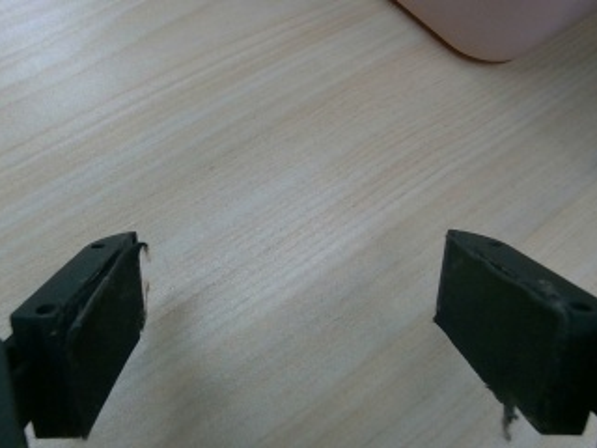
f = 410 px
Question: Less than 80mm between the lens and point (239, 133)?
(a) Yes (b) No
Answer: b

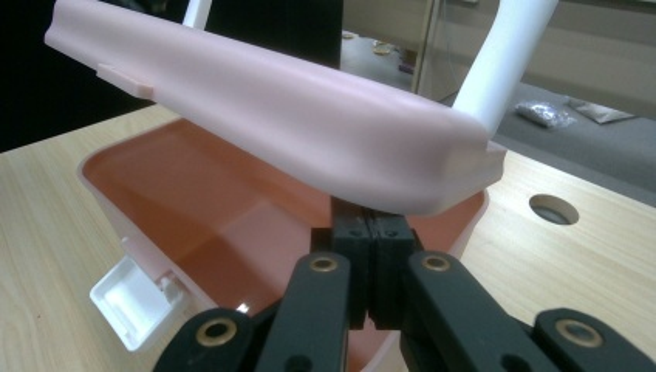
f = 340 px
Question: Less than 500mm between the lens and point (265, 278)?
(a) Yes (b) No
Answer: a

